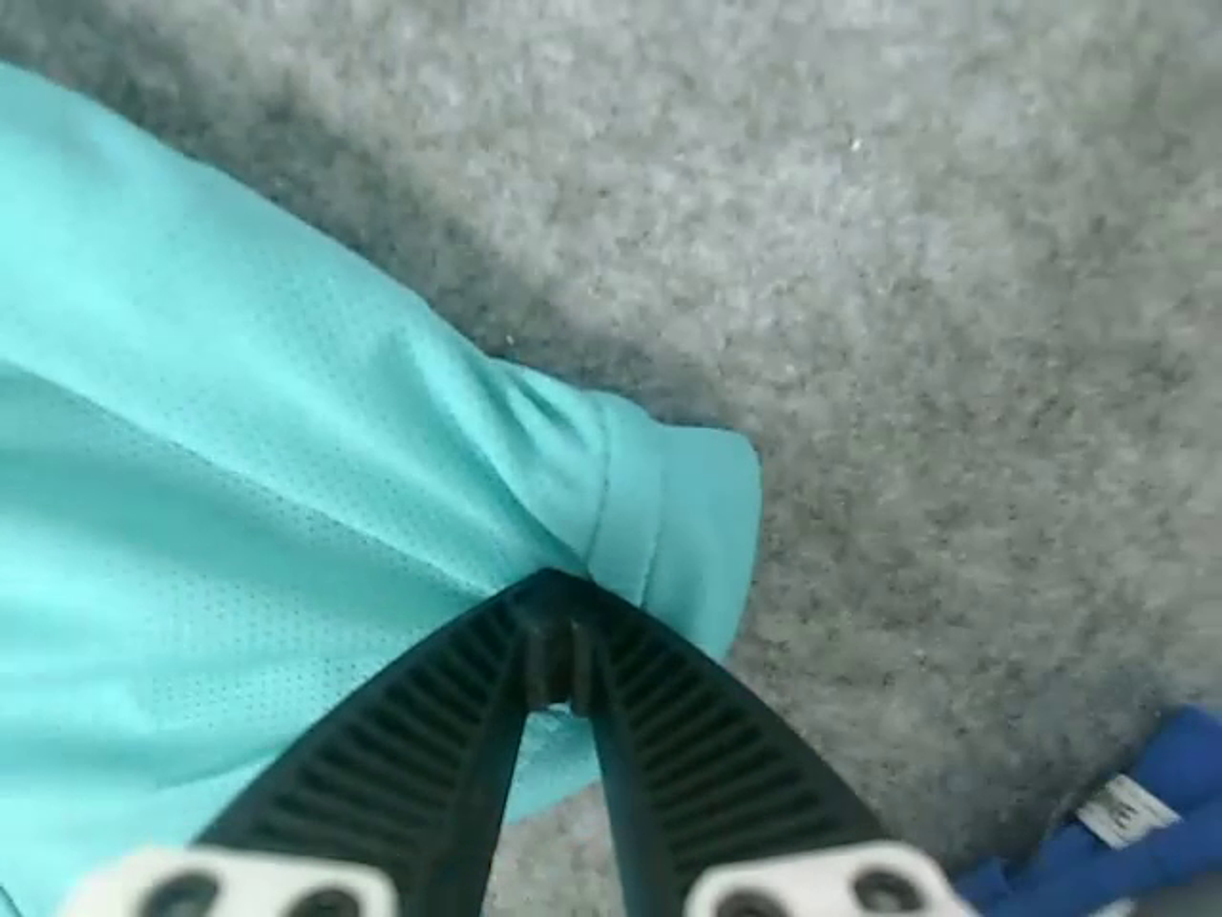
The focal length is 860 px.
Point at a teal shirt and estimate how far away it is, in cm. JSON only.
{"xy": [289, 497], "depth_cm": 11.5}
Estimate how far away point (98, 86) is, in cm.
10.1
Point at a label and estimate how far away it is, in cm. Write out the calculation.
Position in the image: (1127, 809)
Endpoints: (1102, 840), (1149, 793)
Size in the image = √((1149 − 1102)² + (840 − 793)²) = 66 px
True size ≈ 1.0 cm
Distance from the camera = focal length × true size ÷ size in the image = 860 × 1.0 ÷ 66 = 13.0 cm
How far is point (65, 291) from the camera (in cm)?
10.3
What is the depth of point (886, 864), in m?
0.075
